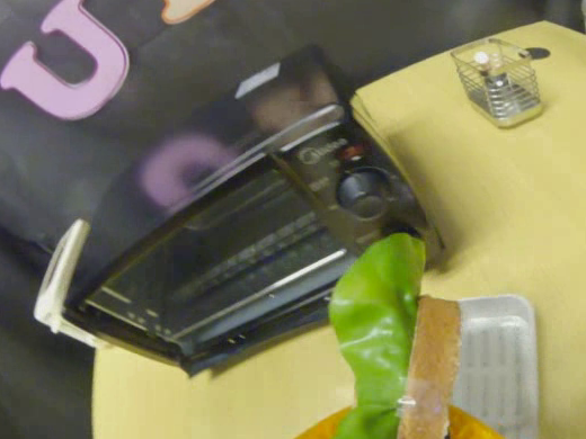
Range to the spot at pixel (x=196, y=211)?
Approximately 0.252 m
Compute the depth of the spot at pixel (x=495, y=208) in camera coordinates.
Approximately 0.332 m
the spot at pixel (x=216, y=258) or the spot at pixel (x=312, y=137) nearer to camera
The spot at pixel (x=312, y=137)
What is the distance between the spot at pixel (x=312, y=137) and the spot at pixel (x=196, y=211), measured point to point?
Approximately 0.096 m
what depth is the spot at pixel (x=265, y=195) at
Approximately 0.418 m
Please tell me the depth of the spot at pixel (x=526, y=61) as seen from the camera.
Approximately 0.326 m
